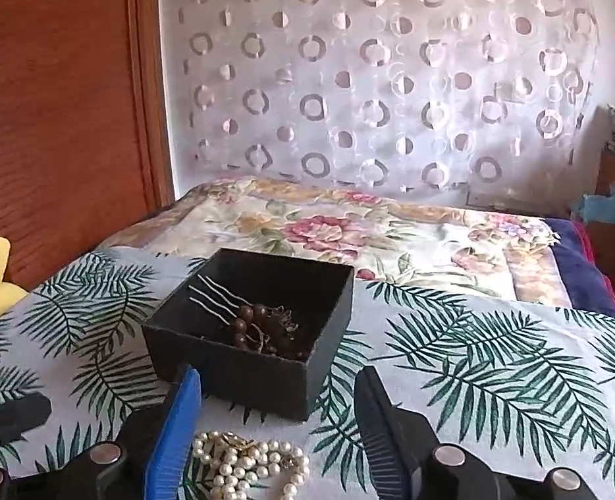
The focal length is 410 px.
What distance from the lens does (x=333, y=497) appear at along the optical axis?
0.208 m

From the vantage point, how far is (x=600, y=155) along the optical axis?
172.9 cm

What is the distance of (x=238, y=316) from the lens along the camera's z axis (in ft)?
1.067

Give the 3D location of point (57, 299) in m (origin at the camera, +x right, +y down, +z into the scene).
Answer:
(-0.288, 0.054, 0.403)

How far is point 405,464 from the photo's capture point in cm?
7.5

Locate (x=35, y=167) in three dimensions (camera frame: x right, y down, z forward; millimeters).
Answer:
(-715, -233, 889)

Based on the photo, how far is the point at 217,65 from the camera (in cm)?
209.7

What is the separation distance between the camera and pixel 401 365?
313 mm

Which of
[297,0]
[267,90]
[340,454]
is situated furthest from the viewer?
[267,90]

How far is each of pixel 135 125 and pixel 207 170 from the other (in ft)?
3.627

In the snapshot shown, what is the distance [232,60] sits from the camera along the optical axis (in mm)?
2070

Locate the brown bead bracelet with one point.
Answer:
[263, 327]

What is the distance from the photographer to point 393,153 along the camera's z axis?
2.093 m

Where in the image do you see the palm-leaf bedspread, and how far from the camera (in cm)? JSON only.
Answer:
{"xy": [509, 379], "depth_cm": 28.8}

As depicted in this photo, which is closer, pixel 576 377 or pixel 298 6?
pixel 576 377

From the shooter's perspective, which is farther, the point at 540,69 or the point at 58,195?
the point at 540,69

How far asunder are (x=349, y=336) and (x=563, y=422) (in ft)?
0.648

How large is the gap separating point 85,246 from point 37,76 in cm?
54.6

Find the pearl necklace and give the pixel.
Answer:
(249, 481)

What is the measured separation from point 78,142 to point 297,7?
1.407 metres
